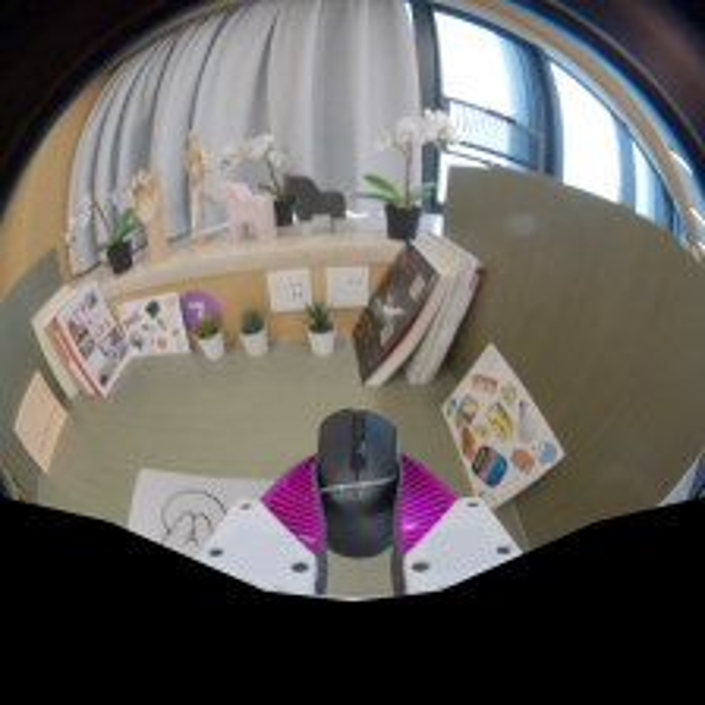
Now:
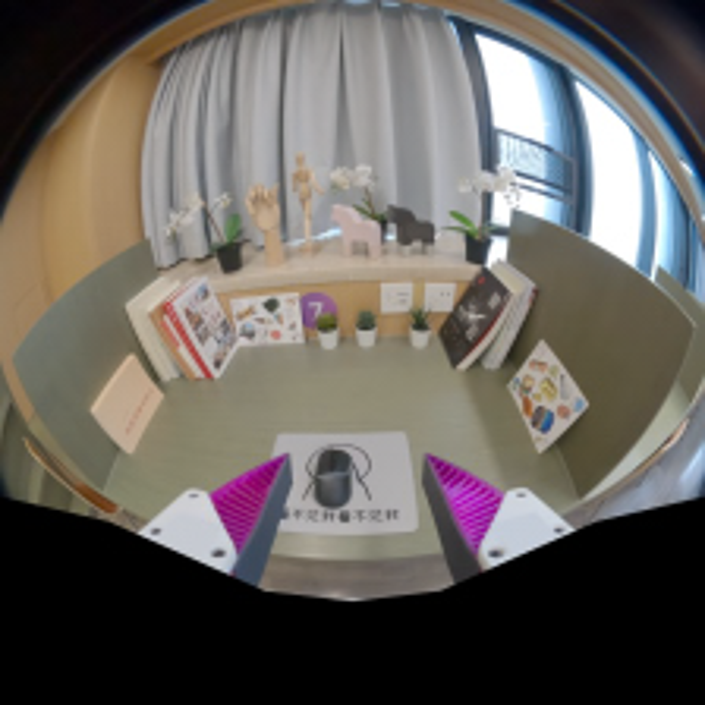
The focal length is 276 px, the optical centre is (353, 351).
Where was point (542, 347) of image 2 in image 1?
[492, 356]
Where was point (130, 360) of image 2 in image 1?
[37, 378]
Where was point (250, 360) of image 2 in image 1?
[140, 373]
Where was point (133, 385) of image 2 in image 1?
[41, 404]
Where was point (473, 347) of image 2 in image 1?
[388, 354]
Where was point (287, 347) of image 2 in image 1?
[175, 357]
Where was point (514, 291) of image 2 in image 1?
[445, 272]
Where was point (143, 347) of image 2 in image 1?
[48, 364]
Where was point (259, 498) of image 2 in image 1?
on the gripper
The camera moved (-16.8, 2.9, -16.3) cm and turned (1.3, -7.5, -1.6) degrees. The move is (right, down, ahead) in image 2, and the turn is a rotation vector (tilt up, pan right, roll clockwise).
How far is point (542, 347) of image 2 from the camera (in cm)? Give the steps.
Match in image 1: (492, 356)
Lens distortion: too large to triangulate
Depth by eye ≈ 50.4 cm
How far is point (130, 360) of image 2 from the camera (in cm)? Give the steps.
Match in image 1: (37, 378)
Lens distortion: too large to triangulate
Depth by eye ≈ 51.6 cm
